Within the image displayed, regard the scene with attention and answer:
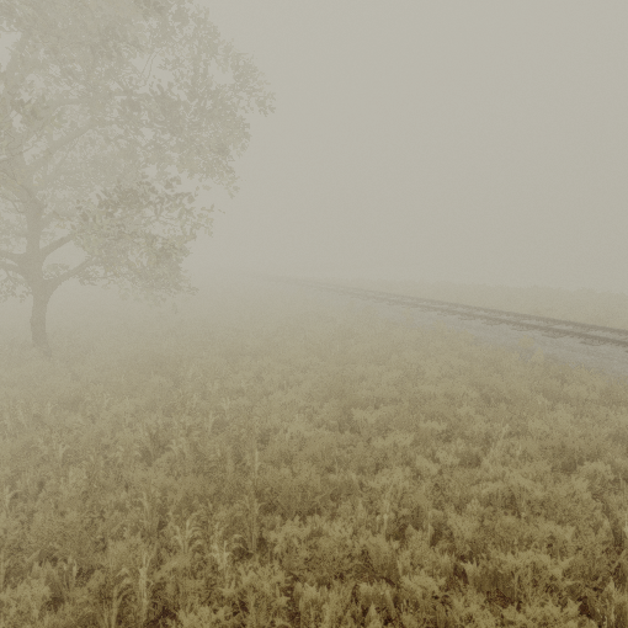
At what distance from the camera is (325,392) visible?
943 cm

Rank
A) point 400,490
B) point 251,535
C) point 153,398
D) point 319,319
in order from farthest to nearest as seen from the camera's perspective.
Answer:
point 319,319 → point 153,398 → point 400,490 → point 251,535

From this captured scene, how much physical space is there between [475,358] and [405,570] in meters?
8.07

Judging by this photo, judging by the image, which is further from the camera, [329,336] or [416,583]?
[329,336]

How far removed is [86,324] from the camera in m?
19.2

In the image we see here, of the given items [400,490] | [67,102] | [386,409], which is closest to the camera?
[400,490]

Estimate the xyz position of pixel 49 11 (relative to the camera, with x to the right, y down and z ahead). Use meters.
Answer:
(-7.18, -8.26, 11.34)

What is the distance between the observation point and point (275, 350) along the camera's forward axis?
524 inches

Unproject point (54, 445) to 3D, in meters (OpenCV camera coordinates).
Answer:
(-4.19, 2.14, 6.66)

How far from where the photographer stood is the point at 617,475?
599cm

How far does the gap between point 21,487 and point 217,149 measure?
34.9 ft

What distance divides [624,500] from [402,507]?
10.2 feet

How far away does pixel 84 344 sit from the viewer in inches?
567

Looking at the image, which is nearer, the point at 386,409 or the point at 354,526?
the point at 354,526

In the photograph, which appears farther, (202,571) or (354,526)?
(354,526)

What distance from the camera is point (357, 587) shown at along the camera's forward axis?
418 centimetres

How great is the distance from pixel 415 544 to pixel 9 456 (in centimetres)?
609

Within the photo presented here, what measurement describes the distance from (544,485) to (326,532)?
3.33 m

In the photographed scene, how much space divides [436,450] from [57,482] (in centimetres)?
573

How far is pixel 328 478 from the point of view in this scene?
241 inches

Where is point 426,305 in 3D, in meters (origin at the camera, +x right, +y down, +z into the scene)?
(5.29, -0.36, 18.04)

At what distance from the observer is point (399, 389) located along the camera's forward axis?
9.26 m
